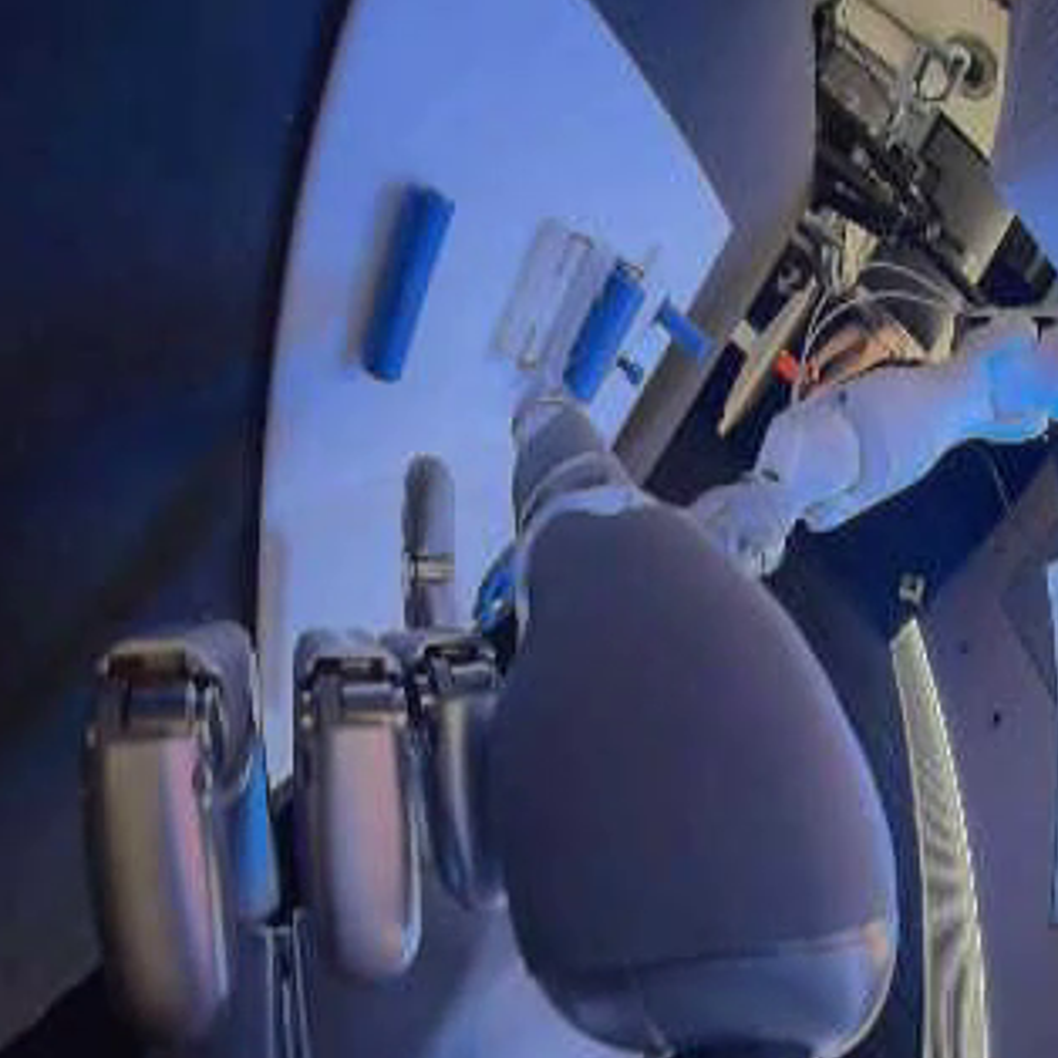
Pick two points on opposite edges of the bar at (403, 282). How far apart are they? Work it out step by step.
True size ≈ 4.9 cm
Opposite edges: (375, 374), (431, 194)
Size in the image = √((431 − 375)² + (374 − 194)²) = 189 px
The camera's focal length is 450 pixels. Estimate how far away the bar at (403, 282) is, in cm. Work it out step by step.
Distance from the camera = focal length × true size / size in the image = 450 × 4.9 / 189 = 11.7 cm
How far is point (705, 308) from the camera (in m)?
0.44
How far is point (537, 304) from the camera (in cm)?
19.1
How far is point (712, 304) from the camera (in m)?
0.46
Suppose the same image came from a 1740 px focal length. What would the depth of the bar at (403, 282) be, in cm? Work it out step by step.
Distance from the camera = focal length × true size / size in the image = 1740 × 4.9 / 189 = 45.1 cm
